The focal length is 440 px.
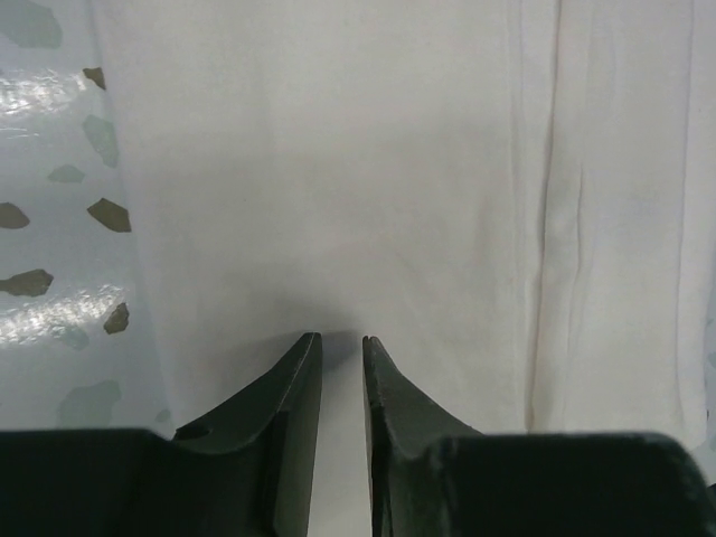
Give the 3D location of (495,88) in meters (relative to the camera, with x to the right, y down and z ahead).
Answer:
(0.047, -0.066, 0.157)

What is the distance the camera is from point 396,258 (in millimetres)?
160

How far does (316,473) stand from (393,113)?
0.137m

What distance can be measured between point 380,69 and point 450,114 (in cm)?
3.0

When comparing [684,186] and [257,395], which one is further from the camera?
[684,186]

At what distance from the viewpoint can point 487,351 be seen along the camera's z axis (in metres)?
0.185

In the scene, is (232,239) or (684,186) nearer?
(232,239)

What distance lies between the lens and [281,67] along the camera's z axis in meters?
0.131

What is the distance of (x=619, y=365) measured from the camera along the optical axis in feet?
0.712

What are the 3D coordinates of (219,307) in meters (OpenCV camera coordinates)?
(-0.047, 0.011, 0.142)

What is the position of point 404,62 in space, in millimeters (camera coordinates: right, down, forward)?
(13, -69, 143)

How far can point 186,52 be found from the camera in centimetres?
12.1

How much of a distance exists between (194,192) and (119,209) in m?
0.021

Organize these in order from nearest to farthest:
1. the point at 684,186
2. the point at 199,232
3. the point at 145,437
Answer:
the point at 145,437 → the point at 199,232 → the point at 684,186

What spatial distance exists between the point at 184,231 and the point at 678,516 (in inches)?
5.18

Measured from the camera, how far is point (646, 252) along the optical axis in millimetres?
204

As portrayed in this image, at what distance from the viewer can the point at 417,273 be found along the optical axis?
0.539 feet

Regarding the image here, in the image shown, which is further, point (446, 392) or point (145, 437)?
point (446, 392)

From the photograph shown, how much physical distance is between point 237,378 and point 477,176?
0.113 metres

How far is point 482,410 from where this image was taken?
19.2 centimetres

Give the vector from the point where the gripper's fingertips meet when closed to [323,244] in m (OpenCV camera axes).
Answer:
(-0.006, -0.034, 0.001)

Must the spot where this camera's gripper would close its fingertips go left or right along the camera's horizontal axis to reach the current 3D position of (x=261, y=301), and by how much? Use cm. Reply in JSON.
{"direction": "left", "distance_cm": 2.7}

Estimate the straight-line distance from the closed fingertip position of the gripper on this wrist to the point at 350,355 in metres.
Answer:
0.016

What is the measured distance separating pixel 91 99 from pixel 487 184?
5.14 inches

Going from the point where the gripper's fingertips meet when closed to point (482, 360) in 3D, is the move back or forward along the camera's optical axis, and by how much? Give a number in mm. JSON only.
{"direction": "forward", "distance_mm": 37}

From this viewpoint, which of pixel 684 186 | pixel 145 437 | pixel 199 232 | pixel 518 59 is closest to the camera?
pixel 145 437

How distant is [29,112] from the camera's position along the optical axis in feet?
0.369
